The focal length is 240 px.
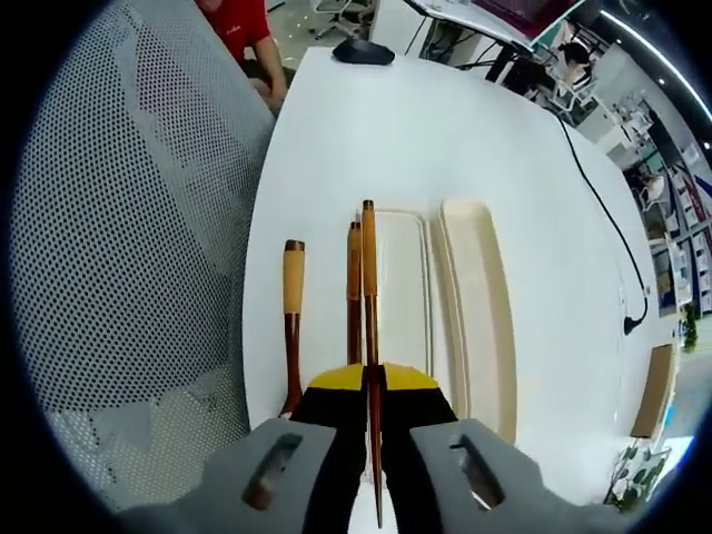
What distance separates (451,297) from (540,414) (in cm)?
18.7

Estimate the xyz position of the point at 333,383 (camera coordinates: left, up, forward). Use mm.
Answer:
(14, -50, 87)

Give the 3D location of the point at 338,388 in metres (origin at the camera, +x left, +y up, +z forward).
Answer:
(0.011, -0.050, 0.082)

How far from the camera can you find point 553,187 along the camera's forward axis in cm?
26.9

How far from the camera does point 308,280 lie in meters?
0.17

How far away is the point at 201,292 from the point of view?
5.91 inches

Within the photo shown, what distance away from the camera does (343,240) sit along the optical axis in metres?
0.19

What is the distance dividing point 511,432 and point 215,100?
394mm

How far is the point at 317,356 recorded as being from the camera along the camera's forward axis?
159mm

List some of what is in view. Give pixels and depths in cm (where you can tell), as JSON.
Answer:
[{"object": "black mouse", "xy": [362, 50]}, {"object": "pale wooden handle", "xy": [293, 278], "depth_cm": 16.6}, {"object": "grey mesh chair", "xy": [122, 223]}, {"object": "brown wooden chopstick", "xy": [367, 268], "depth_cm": 13.8}]

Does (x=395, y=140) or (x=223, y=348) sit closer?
(x=223, y=348)

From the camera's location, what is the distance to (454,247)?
195mm

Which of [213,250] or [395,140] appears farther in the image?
[395,140]

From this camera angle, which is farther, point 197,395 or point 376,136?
point 376,136

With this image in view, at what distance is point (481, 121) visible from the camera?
278mm

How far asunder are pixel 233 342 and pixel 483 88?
0.56 meters

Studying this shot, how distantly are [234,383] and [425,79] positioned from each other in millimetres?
474

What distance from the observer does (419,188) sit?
0.708 ft
